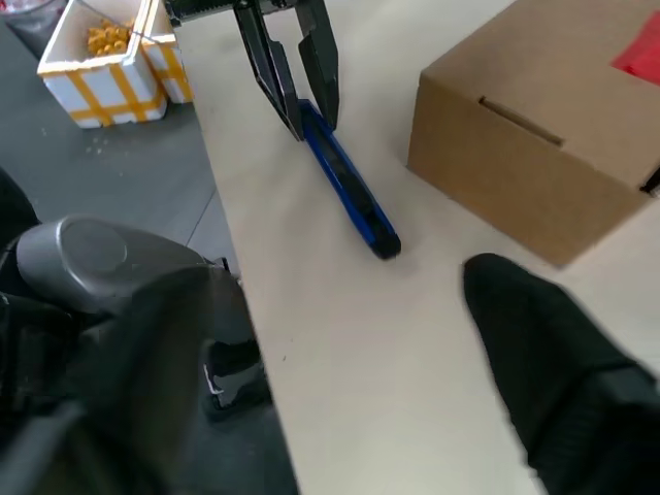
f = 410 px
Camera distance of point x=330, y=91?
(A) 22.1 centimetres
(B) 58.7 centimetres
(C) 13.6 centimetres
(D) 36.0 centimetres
A

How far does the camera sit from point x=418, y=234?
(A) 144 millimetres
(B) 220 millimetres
B

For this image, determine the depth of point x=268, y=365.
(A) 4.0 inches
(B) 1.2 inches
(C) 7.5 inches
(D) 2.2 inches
C

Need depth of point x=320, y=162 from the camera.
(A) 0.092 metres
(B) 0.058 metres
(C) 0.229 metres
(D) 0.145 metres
C

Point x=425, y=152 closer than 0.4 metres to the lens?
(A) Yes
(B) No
A

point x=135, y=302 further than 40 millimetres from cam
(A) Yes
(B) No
A

